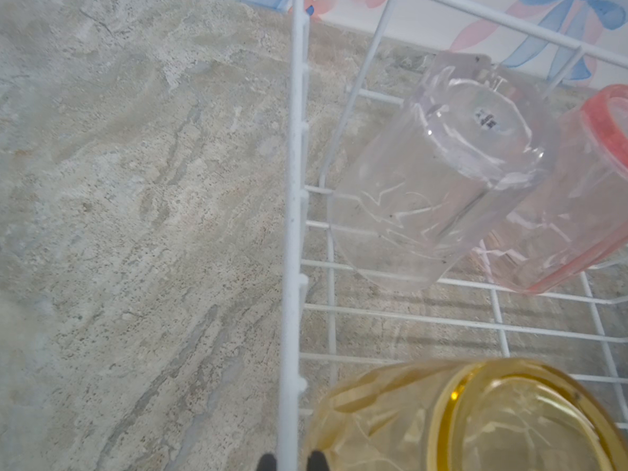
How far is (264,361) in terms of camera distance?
194mm

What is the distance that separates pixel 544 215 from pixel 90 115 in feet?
0.916

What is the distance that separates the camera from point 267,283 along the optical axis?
0.707ft

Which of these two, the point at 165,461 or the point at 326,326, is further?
the point at 326,326

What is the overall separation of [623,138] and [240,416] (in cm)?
22.1

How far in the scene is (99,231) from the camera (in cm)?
19.8

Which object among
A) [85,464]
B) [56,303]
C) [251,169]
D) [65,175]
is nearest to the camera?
[85,464]

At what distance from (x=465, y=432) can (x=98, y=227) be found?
0.203m

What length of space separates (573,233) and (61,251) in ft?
0.909

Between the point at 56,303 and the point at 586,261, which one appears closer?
the point at 56,303

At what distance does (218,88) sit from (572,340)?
12.43 inches

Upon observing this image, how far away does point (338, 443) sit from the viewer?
0.313ft

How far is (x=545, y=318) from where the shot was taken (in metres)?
0.271

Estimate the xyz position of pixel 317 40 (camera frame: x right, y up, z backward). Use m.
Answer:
(0.001, 0.162, -0.337)

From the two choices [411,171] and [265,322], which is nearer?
[411,171]

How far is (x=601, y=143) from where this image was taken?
178 millimetres

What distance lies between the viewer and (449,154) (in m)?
0.150

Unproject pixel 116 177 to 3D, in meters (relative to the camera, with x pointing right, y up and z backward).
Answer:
(-0.123, 0.033, -0.216)

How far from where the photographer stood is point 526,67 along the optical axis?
44.9 centimetres

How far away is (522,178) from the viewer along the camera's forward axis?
0.508 ft

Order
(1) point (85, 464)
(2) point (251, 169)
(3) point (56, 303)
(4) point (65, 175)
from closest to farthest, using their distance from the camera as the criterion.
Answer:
(1) point (85, 464)
(3) point (56, 303)
(4) point (65, 175)
(2) point (251, 169)

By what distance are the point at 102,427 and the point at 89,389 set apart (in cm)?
1.8

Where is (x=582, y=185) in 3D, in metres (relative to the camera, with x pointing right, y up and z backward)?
(0.130, 0.022, -0.187)
